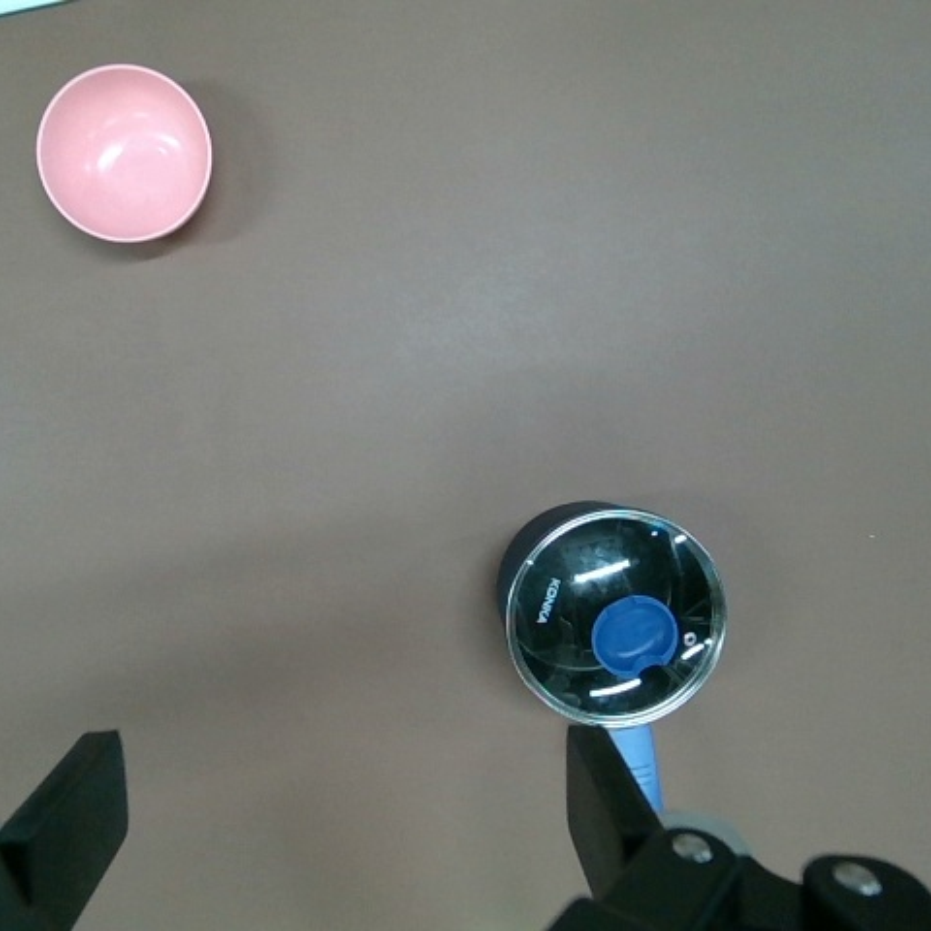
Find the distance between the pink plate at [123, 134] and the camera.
Around 615 millimeters
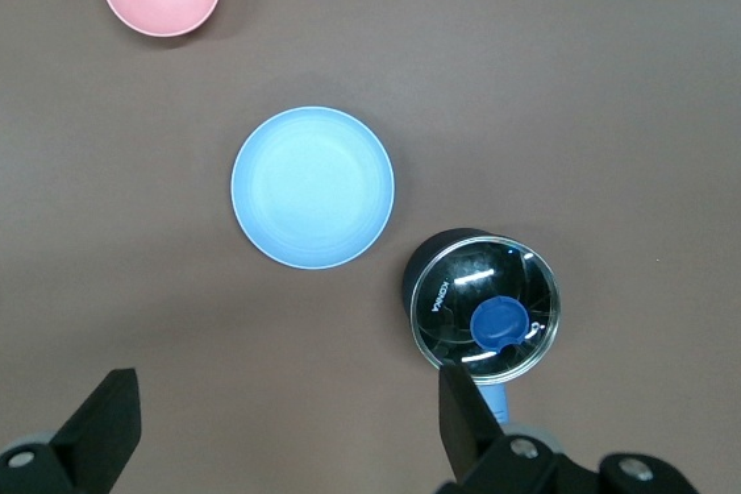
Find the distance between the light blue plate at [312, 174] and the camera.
Around 643 millimeters
